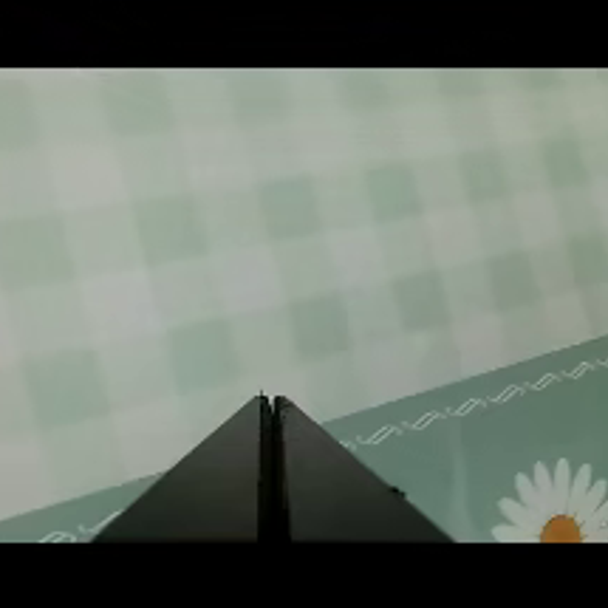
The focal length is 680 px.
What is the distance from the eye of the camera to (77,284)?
37.7 centimetres

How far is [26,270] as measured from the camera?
1.206 ft

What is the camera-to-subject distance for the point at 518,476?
0.482 m

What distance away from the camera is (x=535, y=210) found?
52.1 centimetres

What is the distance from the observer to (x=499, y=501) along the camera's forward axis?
473 mm

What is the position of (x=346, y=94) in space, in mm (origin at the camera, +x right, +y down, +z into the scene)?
(29, -143, 466)

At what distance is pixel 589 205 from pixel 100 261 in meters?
0.380

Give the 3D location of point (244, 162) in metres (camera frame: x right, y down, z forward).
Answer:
(-0.037, -0.089, 0.429)

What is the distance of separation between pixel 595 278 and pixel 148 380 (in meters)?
0.355

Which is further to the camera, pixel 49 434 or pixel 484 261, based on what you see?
pixel 484 261

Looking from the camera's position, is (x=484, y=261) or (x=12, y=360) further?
(x=484, y=261)

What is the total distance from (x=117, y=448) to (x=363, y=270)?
194mm

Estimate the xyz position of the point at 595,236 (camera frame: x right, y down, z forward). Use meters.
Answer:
(0.229, -0.053, 0.542)

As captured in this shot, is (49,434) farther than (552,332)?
No

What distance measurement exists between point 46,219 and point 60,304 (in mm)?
48

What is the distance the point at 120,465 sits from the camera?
14.74 inches

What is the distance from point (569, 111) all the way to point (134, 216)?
35.5cm

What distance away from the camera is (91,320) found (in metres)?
0.378

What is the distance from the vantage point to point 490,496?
18.52 inches

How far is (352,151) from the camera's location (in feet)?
1.514

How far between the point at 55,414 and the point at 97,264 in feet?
0.285
